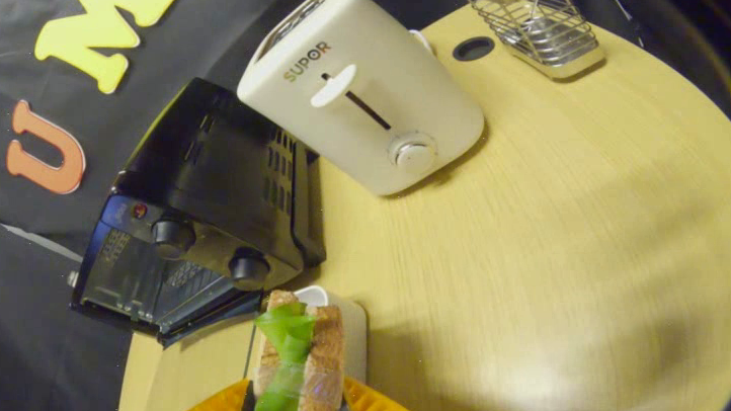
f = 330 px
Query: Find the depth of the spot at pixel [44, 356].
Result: It's roughly 0.580 meters from the lens.
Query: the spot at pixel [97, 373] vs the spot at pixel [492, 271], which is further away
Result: That's the spot at pixel [97, 373].
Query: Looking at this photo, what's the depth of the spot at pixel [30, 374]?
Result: About 0.557 meters from the camera.
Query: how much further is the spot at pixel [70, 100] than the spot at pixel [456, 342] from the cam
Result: About 0.330 meters.
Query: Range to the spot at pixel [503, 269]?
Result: About 0.169 meters.
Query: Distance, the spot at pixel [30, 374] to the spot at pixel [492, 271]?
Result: Around 1.497 meters, point to point.
